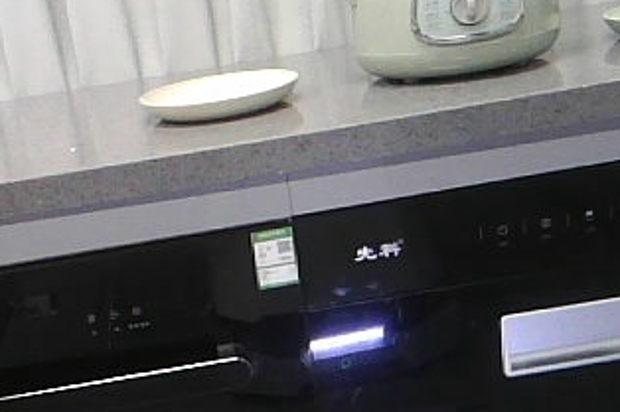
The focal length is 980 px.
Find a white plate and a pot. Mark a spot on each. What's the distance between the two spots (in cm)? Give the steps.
White plate: at (178, 107), depth ≈ 115.8 cm
Pot: at (468, 14), depth ≈ 107.2 cm
Difference across the image ≈ 33.3 cm
Depth difference = 115.8 - 107.2 = 8.6 cm
Distance = sqrt(difference across the image^2 + depth difference^2) = sqrt(33.3^2 + 8.6^2) = 34.4 cm
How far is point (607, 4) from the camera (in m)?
1.581
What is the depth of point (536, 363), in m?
1.109
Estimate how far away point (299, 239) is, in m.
1.043
